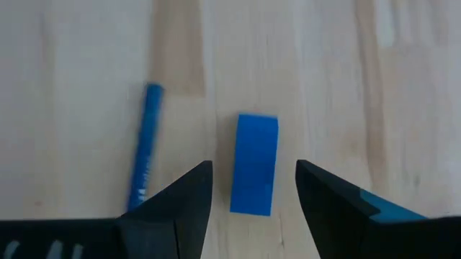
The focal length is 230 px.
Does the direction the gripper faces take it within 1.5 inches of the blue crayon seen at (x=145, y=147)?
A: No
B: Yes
A
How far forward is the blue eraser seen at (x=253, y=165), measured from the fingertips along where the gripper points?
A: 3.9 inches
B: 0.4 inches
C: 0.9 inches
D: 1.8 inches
B
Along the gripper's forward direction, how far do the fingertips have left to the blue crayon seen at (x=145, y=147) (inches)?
0.6 inches
